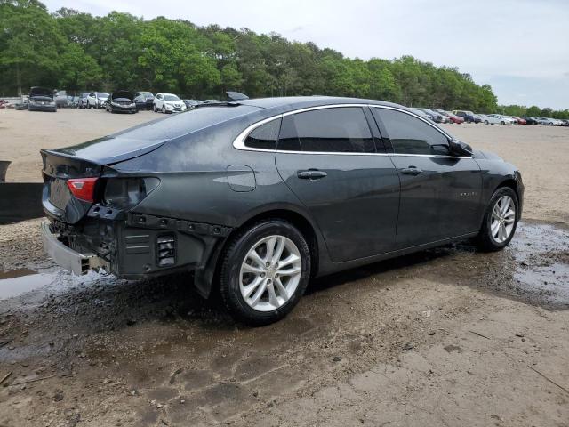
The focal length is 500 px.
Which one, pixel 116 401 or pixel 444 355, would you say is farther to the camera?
pixel 444 355

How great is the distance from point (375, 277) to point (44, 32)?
76.9 metres

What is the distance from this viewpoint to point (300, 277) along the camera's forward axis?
12.5 feet

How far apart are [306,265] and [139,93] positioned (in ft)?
149

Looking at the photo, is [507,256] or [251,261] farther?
[507,256]

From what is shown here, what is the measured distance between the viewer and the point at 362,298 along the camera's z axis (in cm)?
431

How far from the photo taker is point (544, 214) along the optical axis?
7.85 m

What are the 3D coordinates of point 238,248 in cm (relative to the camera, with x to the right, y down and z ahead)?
(-32, 24, 344)

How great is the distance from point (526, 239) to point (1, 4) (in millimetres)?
83453

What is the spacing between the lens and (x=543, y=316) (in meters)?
4.01

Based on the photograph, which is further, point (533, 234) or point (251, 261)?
point (533, 234)

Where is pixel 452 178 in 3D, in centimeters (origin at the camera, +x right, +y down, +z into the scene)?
(166, -35, 491)

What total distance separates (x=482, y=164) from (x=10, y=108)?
46203 mm

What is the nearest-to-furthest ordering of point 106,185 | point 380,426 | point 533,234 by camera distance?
point 380,426, point 106,185, point 533,234

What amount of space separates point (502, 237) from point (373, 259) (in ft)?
7.25

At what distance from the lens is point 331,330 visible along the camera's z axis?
3.69m

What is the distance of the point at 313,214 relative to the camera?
12.6 ft

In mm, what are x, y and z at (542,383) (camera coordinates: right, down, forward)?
(1562, 1030, 3012)

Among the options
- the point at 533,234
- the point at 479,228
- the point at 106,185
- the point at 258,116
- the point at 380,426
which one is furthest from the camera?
the point at 533,234

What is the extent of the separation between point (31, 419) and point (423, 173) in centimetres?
360

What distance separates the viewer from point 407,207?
450 centimetres

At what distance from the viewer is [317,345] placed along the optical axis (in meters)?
3.45

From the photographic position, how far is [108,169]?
3148mm
